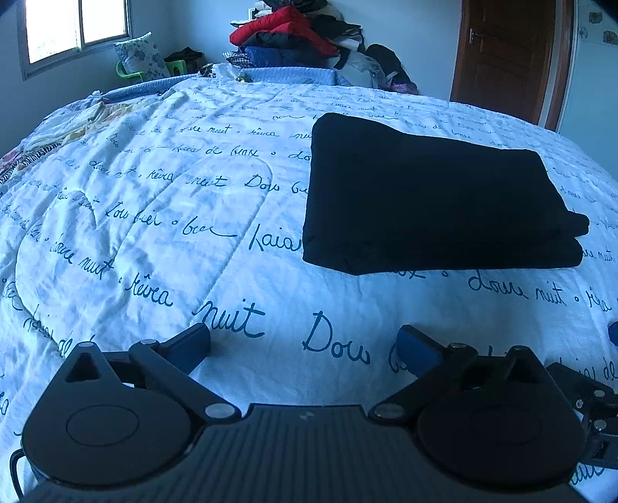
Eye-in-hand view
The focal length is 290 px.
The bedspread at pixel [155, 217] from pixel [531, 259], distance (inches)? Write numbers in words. Thirteen inches.
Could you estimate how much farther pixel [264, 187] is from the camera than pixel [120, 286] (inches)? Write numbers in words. Three inches.
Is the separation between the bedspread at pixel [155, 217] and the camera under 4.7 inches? No.
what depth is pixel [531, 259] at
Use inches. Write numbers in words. Seven inches.
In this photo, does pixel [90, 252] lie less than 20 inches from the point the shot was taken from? Yes.
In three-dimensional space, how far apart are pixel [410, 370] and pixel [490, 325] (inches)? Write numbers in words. Three inches.
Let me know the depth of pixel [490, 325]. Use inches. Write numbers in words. Six inches.
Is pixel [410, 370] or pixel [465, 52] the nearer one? Pixel [410, 370].
